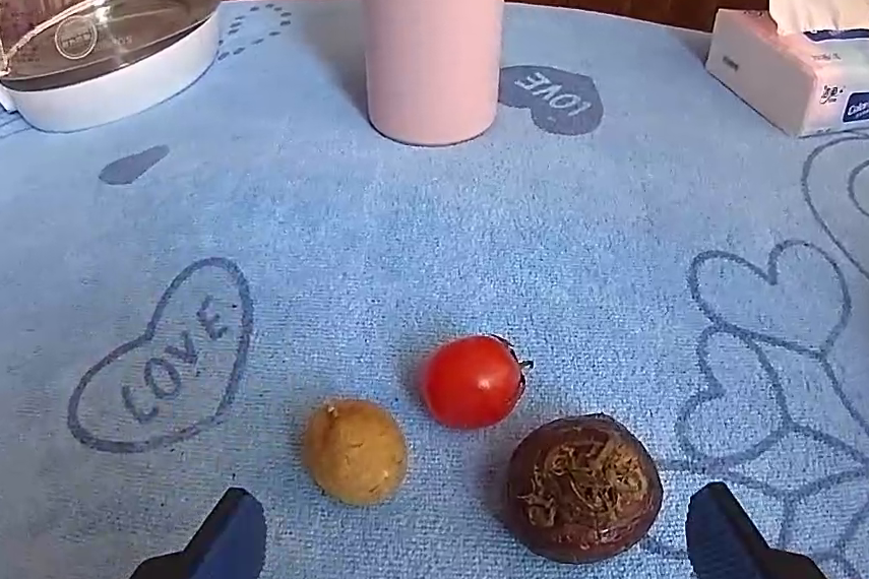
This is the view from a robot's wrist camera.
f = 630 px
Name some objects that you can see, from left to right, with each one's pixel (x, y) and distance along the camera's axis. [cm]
1. small brown potato: [355, 451]; 14.6 cm
2. red cherry tomato: [468, 382]; 16.5 cm
3. dark brown mushroom: [579, 489]; 14.5 cm

